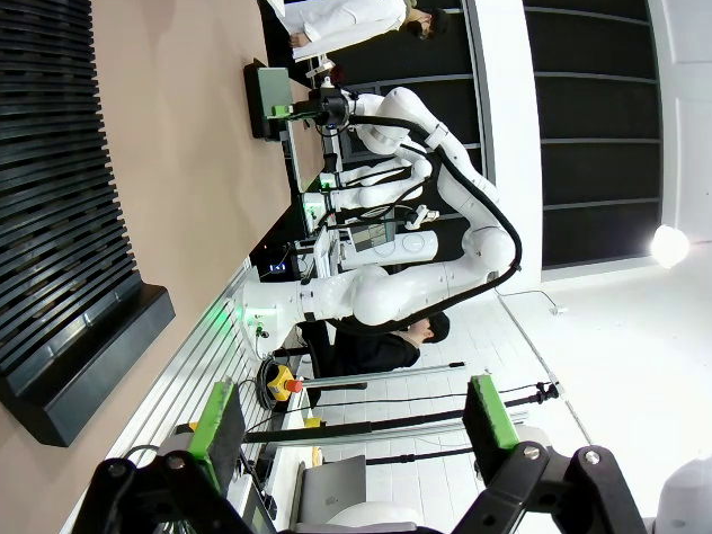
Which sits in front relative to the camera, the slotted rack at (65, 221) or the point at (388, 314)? The slotted rack at (65, 221)
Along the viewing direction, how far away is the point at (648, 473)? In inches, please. 85.2 inches
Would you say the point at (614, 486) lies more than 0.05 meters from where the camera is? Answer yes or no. Yes
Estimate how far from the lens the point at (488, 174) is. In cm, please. 479.9 centimeters
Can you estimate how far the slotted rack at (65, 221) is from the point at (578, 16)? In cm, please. 578.3 centimeters
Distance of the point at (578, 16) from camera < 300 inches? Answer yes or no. Yes
